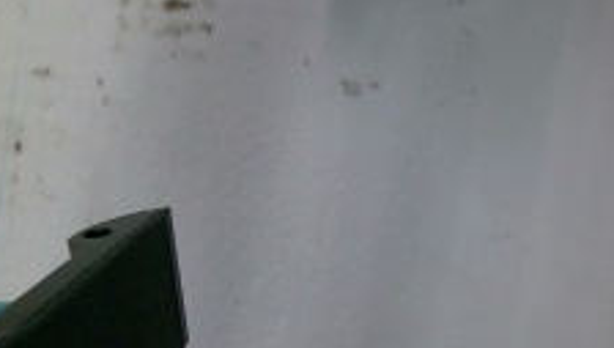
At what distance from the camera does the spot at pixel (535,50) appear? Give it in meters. 0.247 m
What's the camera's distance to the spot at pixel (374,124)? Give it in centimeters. 25.0 cm
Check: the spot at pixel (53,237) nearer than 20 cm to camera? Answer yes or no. no
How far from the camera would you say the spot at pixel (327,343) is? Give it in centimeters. 24.1 cm
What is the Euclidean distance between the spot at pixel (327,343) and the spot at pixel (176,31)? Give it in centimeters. 14.3 cm
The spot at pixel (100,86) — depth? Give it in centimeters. 26.4 cm
